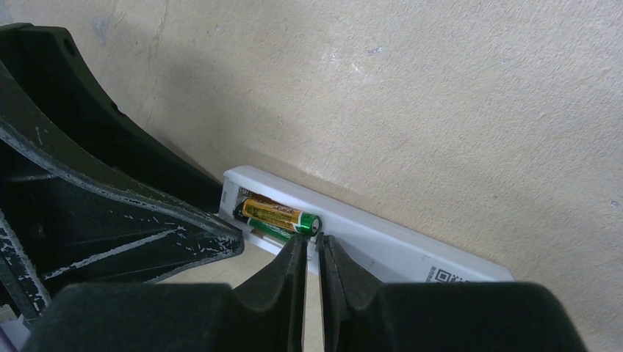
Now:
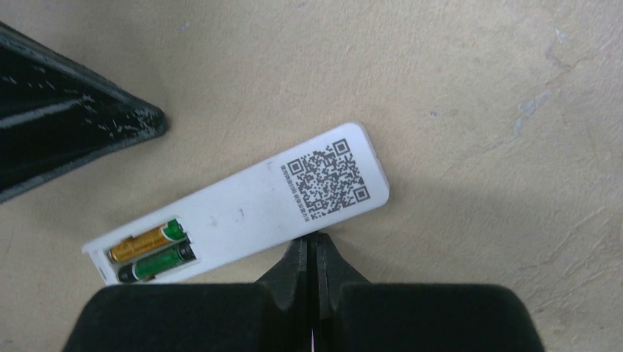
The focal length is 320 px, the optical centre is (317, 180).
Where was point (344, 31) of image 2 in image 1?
[544, 96]
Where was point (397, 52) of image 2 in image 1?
[597, 132]
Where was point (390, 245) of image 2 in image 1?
hidden
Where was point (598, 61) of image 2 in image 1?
out of view
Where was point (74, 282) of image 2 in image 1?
hidden
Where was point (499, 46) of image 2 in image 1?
out of view
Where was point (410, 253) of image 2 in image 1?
hidden
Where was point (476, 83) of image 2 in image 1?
out of view
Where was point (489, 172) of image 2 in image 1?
out of view
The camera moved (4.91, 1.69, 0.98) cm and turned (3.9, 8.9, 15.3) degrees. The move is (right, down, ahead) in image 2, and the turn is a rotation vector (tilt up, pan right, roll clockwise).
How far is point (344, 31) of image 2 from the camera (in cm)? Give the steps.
In image 1: (544, 96)
Lens distortion: small
Corrected for the turn = (544, 96) rotated by (-3.9, -8.9, -15.3) degrees = (450, 80)
Parallax in x = 450 - 344 = 106 px
Pixels from centre = 450 - 317 = 133 px
Depth = (focal length * move right - pixels from centre * move ahead) / parallax = (320 * 4.91 - 133 * 0.98) / 106 = (1571.2 - 130.34) / 106 = 1440.86 / 106 = 13.6 cm
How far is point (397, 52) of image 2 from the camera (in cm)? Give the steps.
In image 1: (597, 132)
Lens distortion: small
Corrected for the turn = (597, 132) rotated by (-3.9, -8.9, -15.3) degrees = (500, 100)
Parallax in x = 500 - 397 = 103 px
Pixels from centre = 500 - 317 = 183 px
Depth = (focal length * move right - pixels from centre * move ahead) / parallax = (320 * 4.91 - 183 * 0.98) / 103 = (1571.2 - 179.34) / 103 = 1391.86 / 103 = 13.5 cm
